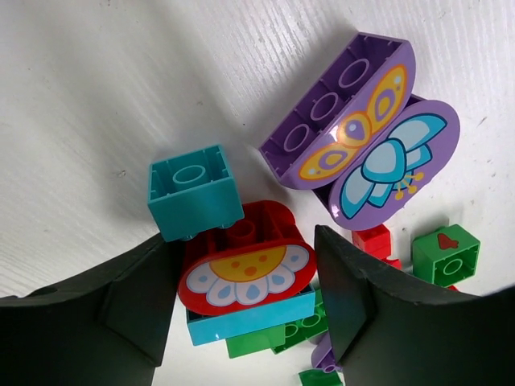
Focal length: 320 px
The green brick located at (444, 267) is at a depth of 19.0 cm.
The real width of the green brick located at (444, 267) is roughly 4.2 cm.
